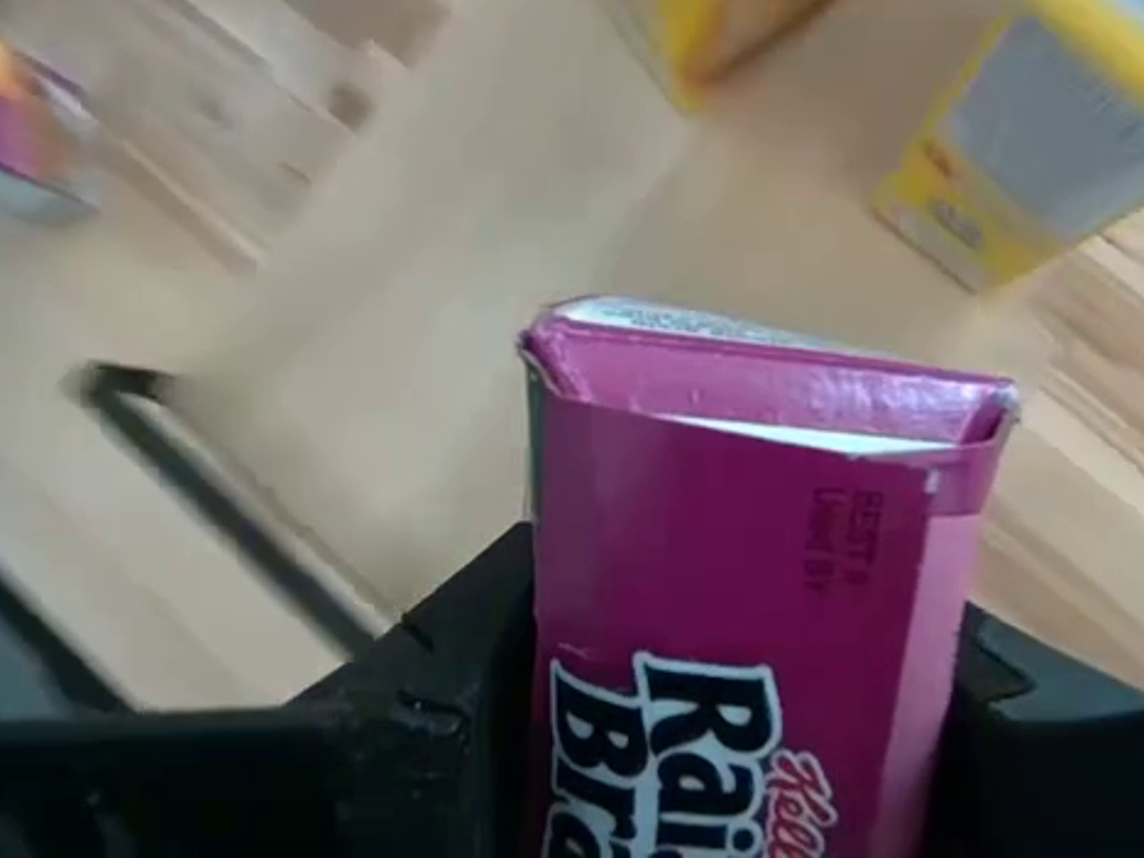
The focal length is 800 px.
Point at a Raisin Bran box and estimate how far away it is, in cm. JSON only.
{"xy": [766, 465], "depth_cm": 6.3}
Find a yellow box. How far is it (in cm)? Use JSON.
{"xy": [1123, 84], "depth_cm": 11.3}
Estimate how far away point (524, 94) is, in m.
0.248
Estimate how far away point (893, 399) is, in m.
0.064
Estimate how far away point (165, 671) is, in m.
0.428
